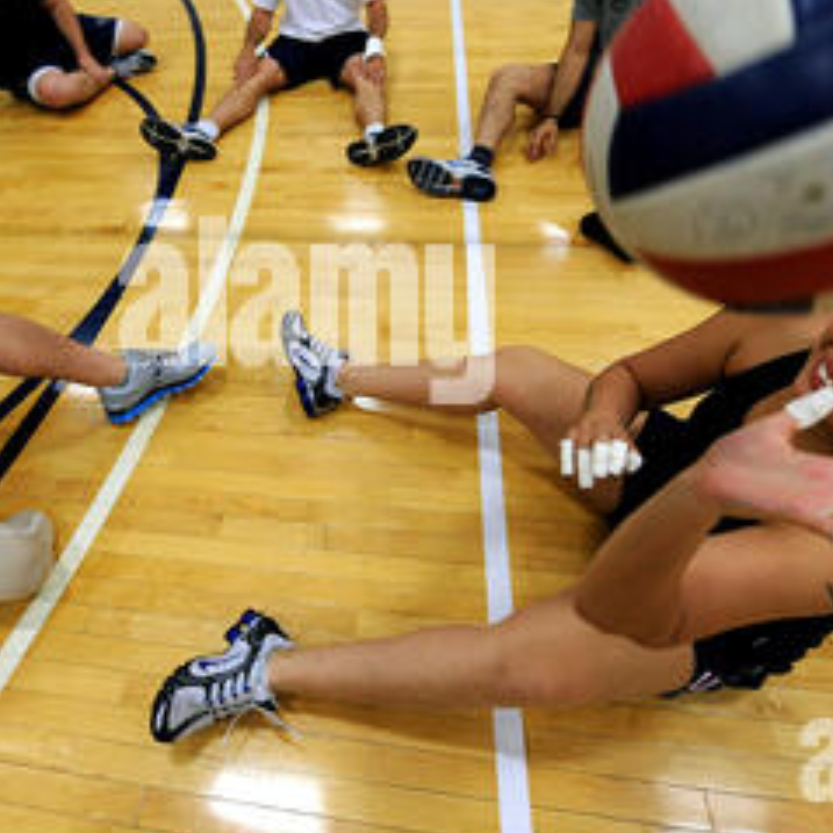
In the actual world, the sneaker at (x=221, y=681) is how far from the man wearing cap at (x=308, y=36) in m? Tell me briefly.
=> 2.13 meters
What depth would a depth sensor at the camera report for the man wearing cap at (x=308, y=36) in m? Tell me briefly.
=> Close to 2.72 meters.
